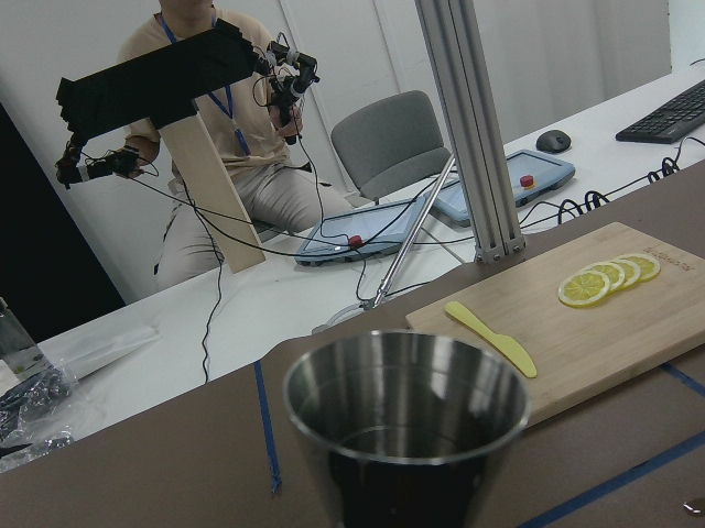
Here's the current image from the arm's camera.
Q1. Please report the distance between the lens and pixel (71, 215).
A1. 235.7 centimeters

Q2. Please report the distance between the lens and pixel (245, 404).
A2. 66.6 centimeters

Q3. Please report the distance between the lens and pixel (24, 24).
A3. 206.1 centimeters

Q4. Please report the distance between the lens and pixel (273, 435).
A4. 59.7 centimeters

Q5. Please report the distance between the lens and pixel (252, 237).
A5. 129.7 centimeters

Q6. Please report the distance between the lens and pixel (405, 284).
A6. 99.4 centimeters

